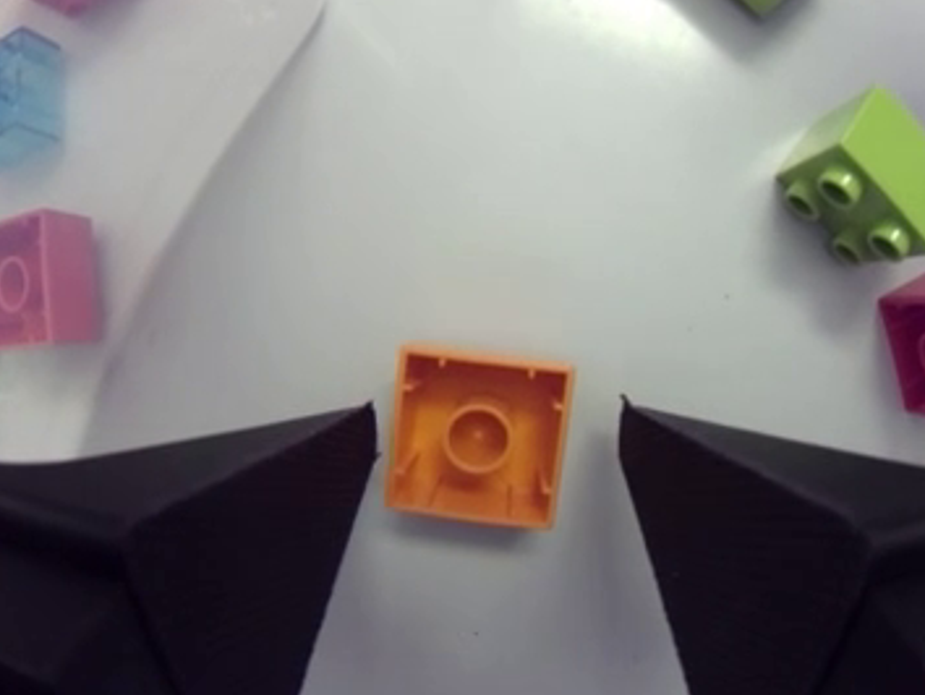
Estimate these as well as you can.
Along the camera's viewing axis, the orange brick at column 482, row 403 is 10.7 cm out.
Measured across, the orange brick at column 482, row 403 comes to 3.2 cm.
